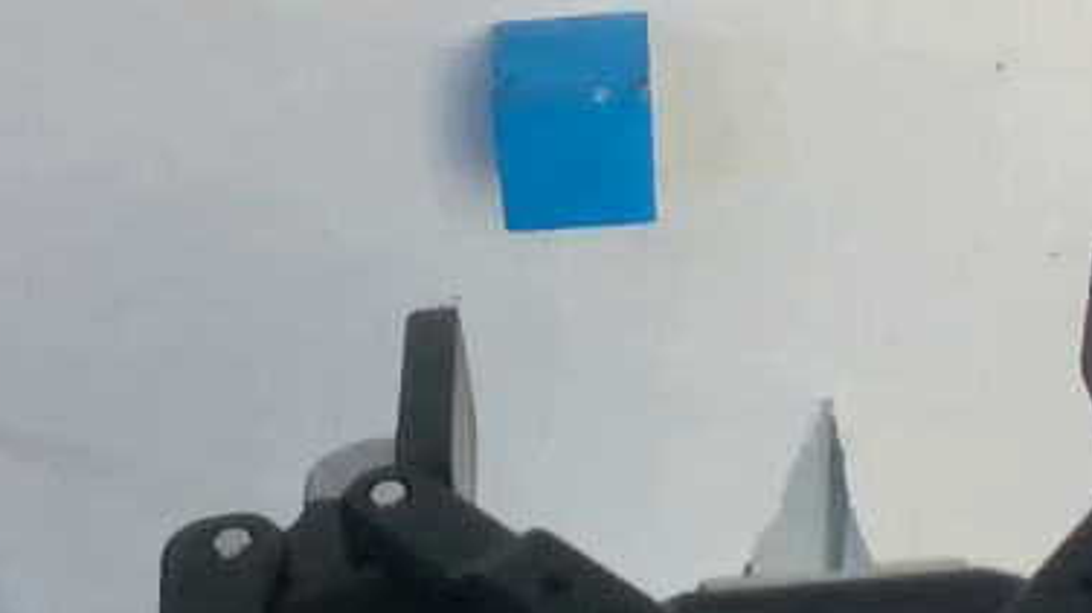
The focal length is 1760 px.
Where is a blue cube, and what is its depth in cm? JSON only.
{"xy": [570, 79], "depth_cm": 55.2}
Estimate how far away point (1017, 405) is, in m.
0.696
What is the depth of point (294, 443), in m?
0.720
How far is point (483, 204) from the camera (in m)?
0.633
